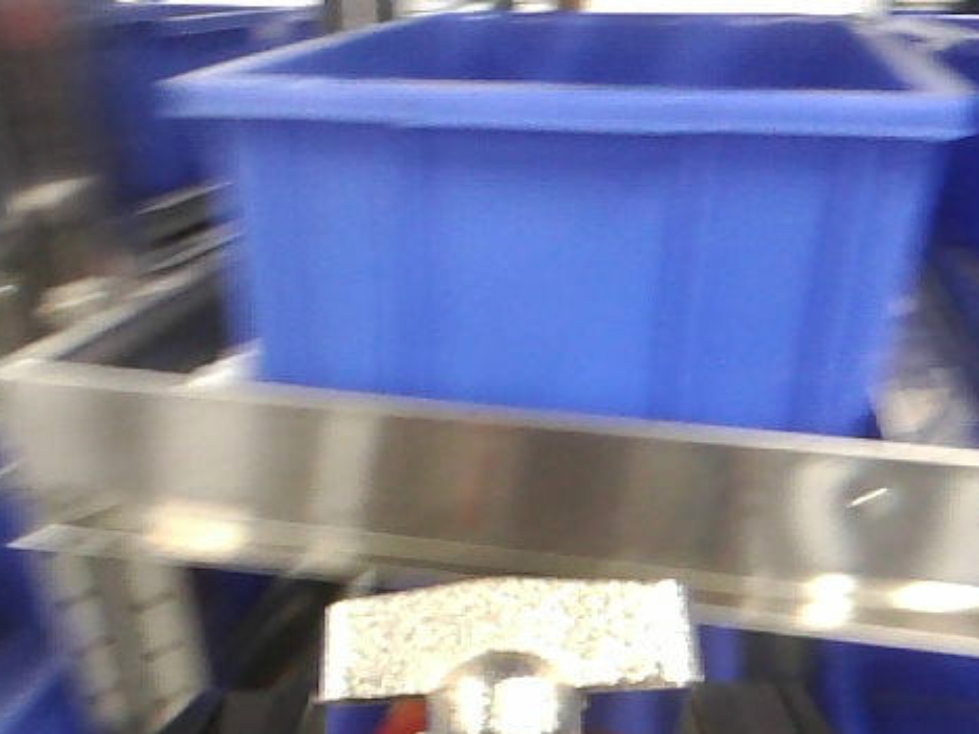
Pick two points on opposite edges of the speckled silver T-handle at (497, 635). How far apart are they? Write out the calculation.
Physical size ≈ 4.1 cm
Edges: (323, 643), (690, 628)
Size in pixels = sqrt((690 - 323)^2 + (643 - 628)^2) = 367 px
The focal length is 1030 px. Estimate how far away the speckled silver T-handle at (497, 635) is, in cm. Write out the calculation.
Distance from the camera = focal length * physical size / size in pixels = 1030 * 4.1 / 367 = 11.5 cm
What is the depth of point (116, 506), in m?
0.568
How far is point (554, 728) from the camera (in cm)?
10.4
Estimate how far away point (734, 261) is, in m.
0.450
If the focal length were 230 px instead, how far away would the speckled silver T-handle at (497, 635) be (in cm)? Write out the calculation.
Distance from the camera = focal length * physical size / size in pixels = 230 * 4.1 / 367 = 2.6 cm
